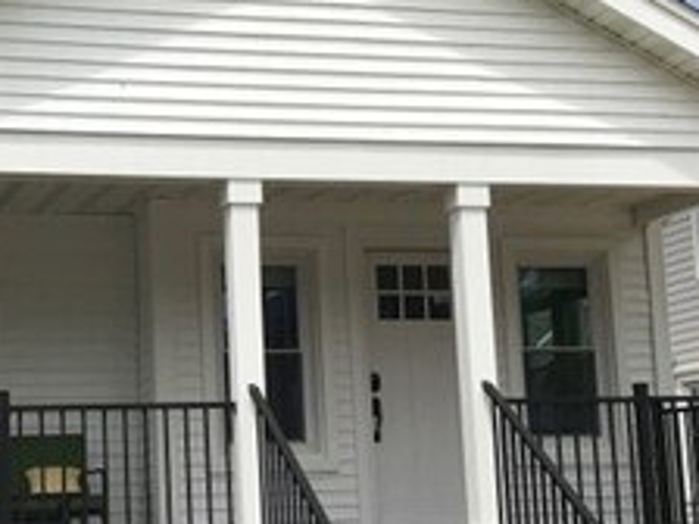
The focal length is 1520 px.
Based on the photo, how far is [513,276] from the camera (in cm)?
1163

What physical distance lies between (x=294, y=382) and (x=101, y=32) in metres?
3.08

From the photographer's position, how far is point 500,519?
30.0 feet

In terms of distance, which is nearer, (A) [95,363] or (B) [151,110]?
(B) [151,110]

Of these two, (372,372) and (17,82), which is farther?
(372,372)

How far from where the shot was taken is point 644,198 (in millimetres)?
11346

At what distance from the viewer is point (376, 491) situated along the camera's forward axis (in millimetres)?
10766

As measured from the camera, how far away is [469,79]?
9.69 meters

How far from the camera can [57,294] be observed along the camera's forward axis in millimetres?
10567

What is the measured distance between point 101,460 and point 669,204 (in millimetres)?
4484

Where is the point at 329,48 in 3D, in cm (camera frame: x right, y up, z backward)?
(-13, 130, -939)

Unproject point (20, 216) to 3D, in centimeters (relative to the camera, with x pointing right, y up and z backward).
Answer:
(-230, 32, -1051)

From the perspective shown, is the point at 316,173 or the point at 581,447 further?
the point at 581,447

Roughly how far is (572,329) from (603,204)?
977 millimetres

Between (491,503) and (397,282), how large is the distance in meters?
2.53

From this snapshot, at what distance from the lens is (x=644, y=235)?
11814 millimetres

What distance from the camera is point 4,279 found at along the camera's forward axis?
411 inches

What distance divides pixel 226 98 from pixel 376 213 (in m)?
2.30

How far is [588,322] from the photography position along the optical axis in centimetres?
1184

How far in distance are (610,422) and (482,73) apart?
2.74m

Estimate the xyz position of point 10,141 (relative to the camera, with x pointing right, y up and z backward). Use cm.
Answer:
(-193, 69, -857)
